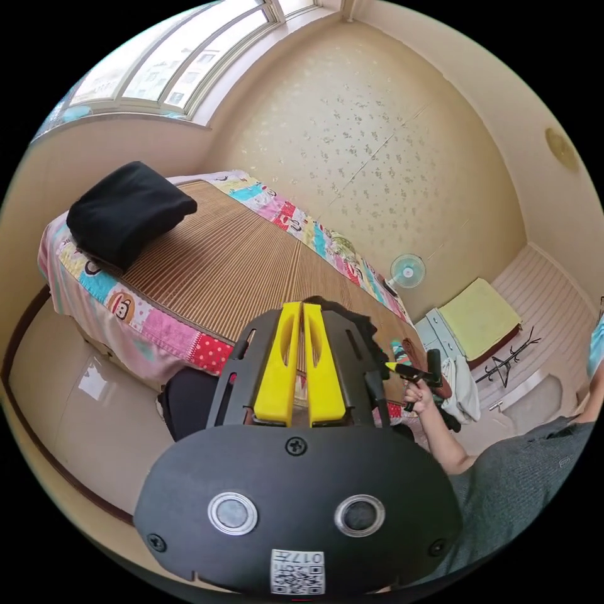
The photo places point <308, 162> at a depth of 1.4 m.
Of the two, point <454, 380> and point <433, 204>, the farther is point <433, 204>.
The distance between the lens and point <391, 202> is 1.6 m.
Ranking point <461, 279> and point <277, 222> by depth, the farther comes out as point <461, 279>.
